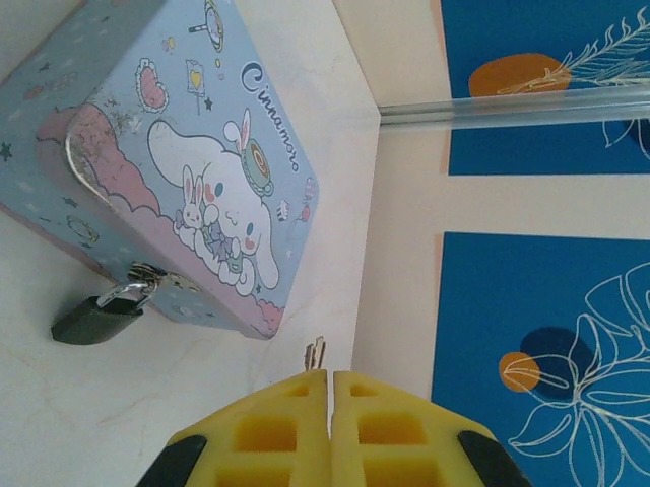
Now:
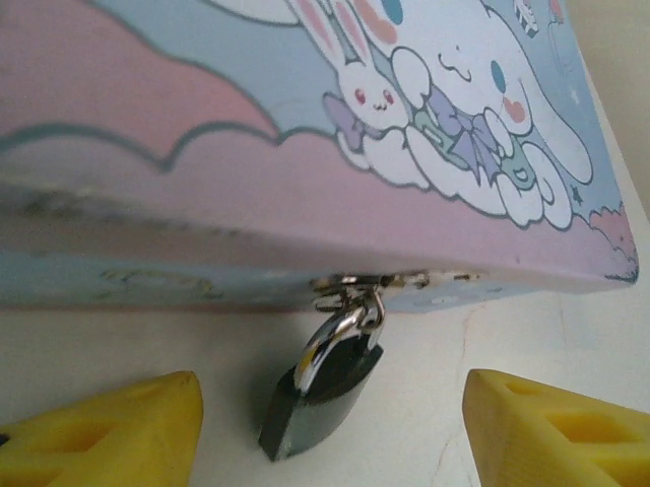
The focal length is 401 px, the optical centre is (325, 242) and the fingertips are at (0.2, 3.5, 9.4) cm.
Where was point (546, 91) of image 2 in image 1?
[273, 244]
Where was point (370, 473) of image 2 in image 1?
[94, 383]
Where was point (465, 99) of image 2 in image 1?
[228, 231]
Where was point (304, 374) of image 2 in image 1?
[103, 298]
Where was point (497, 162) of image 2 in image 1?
[226, 257]
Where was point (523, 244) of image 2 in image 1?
[218, 287]
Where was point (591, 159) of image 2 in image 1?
[279, 281]
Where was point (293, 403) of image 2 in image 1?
[92, 308]
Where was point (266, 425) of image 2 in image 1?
[63, 319]
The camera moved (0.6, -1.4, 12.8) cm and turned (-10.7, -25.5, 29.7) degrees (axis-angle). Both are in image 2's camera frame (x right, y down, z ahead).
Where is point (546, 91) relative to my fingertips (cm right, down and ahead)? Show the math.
Match in image 1: (273, 244)
Lens distortion: small
Without the rotation = (273, 244) rotated by (10.7, 25.5, -29.7) degrees = (437, 148)
Parallax in x = 437 - 546 = -109 px
Pixels from centre = 437 - 325 = 112 px
Depth = (focal length × move right - pixels from centre × move ahead) / parallax = (401 × 0.6 - 112 × 12.8) / (-109) = (240.6 - 1433.6) / (-109) = -1193 / (-109) = 10.9 cm
Right of the camera = (x - centre x) × depth / focal length = (546 - 325) × 10.9 / 401 = 6.0 cm
Down from the camera = (y - centre y) × depth / focal length = (91 - 242) × 10.9 / 401 = -4.1 cm
From the fingertips = (right, down, depth) - fingertips = (6.0, -4.1, 10.9) - (0.2, 3.5, 9.4) = (5.8, -7.6, 1.5) cm
Would the fingertips close on that exact spot? no
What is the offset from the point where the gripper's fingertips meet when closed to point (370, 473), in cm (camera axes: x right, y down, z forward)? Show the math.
Match in image 1: (94, 383)
Lens distortion: small
Without the rotation = (94, 383) rotated by (10.7, 25.5, -29.7) degrees = (358, 334)
Parallax in y = 334 - 473 = -139 px
Pixels from centre = 334 - 242 = 92 px
Depth = (focal length × move down - pixels from centre × move ahead) / parallax = (401 × (-1.4) - 92 × 12.8) / (-139) = (-561.4 - 1177.6) / (-139) = -1739 / (-139) = 12.5 cm
Right of the camera = (x - centre x) × depth / focal length = (370 - 325) × 12.5 / 401 = 1.4 cm
Down from the camera = (y - centre y) × depth / focal length = (473 - 242) × 12.5 / 401 = 7.2 cm
From the fingertips = (right, down, depth) - fingertips = (1.4, 7.2, 12.5) - (0.2, 3.5, 9.4) = (1.2, 3.7, 3.1) cm
Would the fingertips close on that exact spot? no
